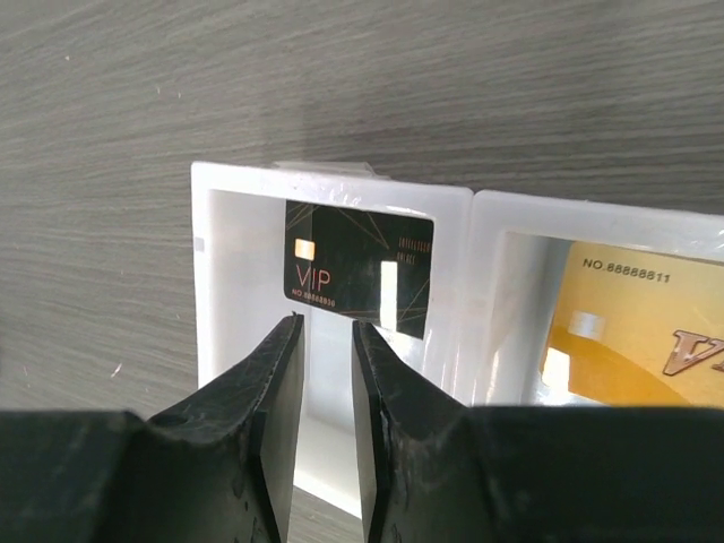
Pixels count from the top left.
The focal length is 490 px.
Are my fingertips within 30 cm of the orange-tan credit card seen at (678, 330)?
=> yes
